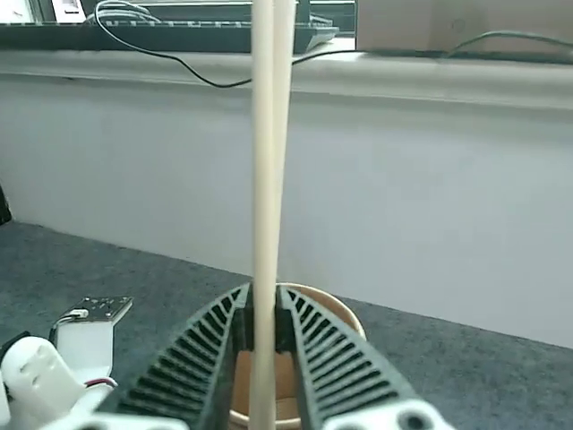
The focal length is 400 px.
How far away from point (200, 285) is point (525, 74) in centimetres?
39.3

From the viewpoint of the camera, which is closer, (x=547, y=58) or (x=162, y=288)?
(x=547, y=58)

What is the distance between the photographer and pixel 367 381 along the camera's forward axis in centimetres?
8.5

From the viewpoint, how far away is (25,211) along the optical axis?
66.2cm

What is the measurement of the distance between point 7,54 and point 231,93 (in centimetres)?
31.8

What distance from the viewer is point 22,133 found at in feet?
1.914

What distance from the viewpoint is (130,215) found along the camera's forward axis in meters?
0.569

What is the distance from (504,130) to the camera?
0.336 metres

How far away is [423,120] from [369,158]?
0.061 meters

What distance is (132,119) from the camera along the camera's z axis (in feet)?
1.616

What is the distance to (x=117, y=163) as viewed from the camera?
53.6 centimetres

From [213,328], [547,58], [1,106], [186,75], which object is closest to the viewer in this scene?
[213,328]

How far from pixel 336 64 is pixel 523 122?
0.533 feet

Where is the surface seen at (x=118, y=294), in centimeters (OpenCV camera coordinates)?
(-20.9, 9.3, 47.9)

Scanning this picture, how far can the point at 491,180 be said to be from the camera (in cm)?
35.8

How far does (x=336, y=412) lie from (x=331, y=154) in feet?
1.132

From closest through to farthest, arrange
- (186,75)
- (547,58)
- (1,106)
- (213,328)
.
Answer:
1. (213,328)
2. (547,58)
3. (186,75)
4. (1,106)

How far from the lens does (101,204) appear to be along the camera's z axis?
583 millimetres

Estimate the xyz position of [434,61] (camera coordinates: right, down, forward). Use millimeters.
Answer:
(115, -127, 336)

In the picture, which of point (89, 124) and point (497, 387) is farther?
point (89, 124)

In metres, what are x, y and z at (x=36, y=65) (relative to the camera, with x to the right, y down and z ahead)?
(-0.319, -0.184, 0.497)

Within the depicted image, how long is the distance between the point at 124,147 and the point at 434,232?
390 millimetres
